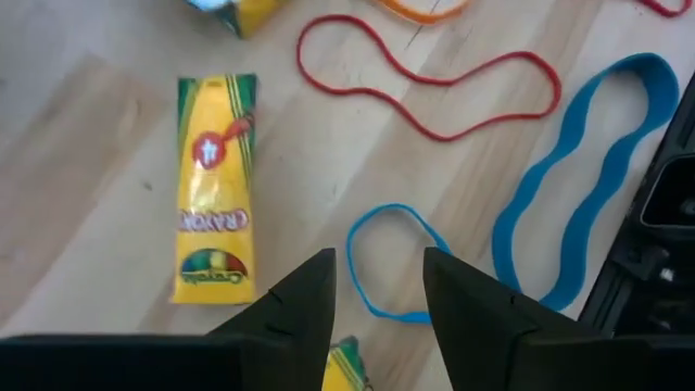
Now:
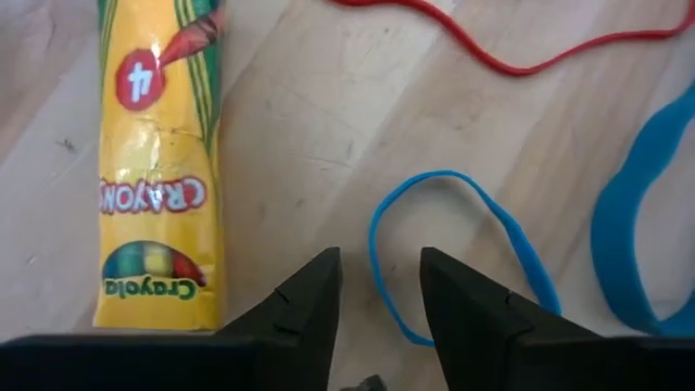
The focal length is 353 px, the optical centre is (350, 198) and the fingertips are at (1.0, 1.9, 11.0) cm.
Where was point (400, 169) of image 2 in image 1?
[366, 203]
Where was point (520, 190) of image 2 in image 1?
[446, 216]
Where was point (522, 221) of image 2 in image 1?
[446, 237]
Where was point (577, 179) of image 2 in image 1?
[482, 210]
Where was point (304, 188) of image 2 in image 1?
[305, 214]
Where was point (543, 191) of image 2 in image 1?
[460, 217]
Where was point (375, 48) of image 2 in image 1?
[350, 123]
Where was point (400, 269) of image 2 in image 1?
[367, 268]
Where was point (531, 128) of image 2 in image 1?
[452, 176]
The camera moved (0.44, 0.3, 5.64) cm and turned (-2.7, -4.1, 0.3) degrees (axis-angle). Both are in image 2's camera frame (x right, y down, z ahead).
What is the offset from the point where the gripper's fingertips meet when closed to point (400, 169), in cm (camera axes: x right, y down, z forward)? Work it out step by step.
In image 1: (366, 203)
Lens distortion: small
Corrected for the turn = (366, 203) rotated by (2.7, 4.1, -0.3) degrees = (391, 186)
Parallax in y = 186 - 169 = 17 px
Pixels from centre = 186 - 198 = -12 px
Depth = (focal length * move down - pixels from centre * move ahead) / parallax = (353 * 0.3 - (-12) * 5.64) / 17 = (105.9 - (-67.68)) / 17 = 173.58 / 17 = 10.2 cm
Right of the camera = (x - centre x) * depth / focal length = (400 - 350) * 10.2 / 353 = 1.4 cm
Down from the camera = (y - centre y) * depth / focal length = (169 - 198) * 10.2 / 353 = -0.8 cm
Offset = (right, down, depth) - fingertips = (1.4, -0.8, 10.2) - (1.0, 1.9, 11.0) = (0.4, -2.7, -0.8) cm
If I closed now, would that point be between the fingertips? no
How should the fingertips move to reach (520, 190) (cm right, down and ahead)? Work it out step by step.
In image 1: (446, 216)
Lens distortion: small
Corrected for the turn = (446, 216) rotated by (2.7, 4.1, -0.3) degrees = (474, 199)
Parallax in x = 474 - 520 = -46 px
Pixels from centre = 474 - 350 = 124 px
Depth = (focal length * move right - pixels from centre * move ahead) / parallax = (353 * 0.44 - 124 * 5.64) / (-46) = (155.32 - 699.36) / (-46) = -544.04 / (-46) = 11.8 cm
Right of the camera = (x - centre x) * depth / focal length = (520 - 350) * 11.8 / 353 = 5.7 cm
Down from the camera = (y - centre y) * depth / focal length = (190 - 198) * 11.8 / 353 = -0.3 cm
Offset = (right, down, depth) - fingertips = (5.7, -0.3, 11.8) - (1.0, 1.9, 11.0) = (4.7, -2.2, 0.8) cm
If I closed now, would that point be between the fingertips? no
